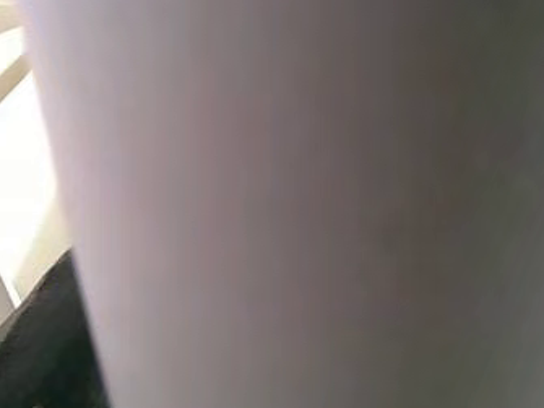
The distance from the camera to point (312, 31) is 4 centimetres.
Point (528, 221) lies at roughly 4 centimetres from the camera.
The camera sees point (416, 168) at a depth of 4 centimetres.
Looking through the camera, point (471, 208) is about 4 centimetres away.
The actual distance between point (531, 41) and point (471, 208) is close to 1 centimetre.
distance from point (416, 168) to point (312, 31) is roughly 1 centimetre
